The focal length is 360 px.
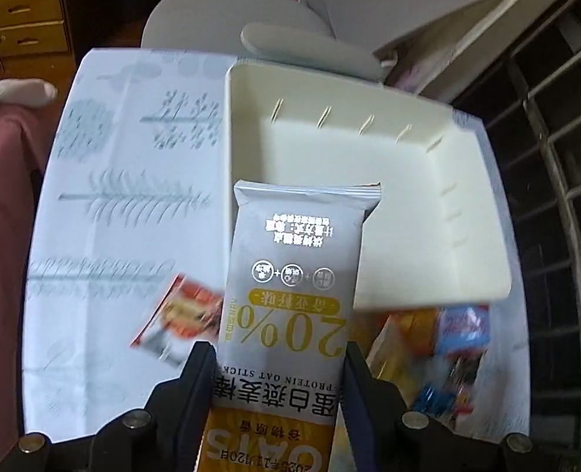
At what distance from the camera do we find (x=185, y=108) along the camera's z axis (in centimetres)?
39.6

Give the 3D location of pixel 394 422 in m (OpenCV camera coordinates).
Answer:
(0.026, 0.046, 0.078)

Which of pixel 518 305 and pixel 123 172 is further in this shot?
pixel 518 305

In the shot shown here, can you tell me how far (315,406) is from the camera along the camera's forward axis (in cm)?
10.4

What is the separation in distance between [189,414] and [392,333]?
10.69 inches

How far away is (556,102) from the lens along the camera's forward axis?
535 mm

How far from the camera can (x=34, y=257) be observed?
294mm

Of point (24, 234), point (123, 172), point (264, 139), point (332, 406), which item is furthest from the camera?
point (24, 234)

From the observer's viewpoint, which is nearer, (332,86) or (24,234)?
(332,86)

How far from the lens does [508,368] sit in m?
0.436

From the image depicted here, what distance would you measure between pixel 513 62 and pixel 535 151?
0.725ft

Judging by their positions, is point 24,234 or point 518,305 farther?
point 24,234

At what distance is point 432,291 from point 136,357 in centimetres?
34.5

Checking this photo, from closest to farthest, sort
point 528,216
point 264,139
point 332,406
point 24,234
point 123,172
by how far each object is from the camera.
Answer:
point 332,406
point 123,172
point 264,139
point 24,234
point 528,216

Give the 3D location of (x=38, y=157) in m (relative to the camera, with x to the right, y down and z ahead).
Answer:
(-0.475, -0.160, 0.554)

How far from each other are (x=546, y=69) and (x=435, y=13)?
0.959ft

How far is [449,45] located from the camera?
0.541m

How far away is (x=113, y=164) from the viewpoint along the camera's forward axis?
1.144 ft

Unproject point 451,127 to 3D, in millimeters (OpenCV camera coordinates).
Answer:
(222, -152, 448)

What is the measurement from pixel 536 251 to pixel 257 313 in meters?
0.687

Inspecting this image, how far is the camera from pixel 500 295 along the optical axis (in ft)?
1.146

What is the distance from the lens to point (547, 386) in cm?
51.0

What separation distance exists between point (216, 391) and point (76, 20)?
1378 mm
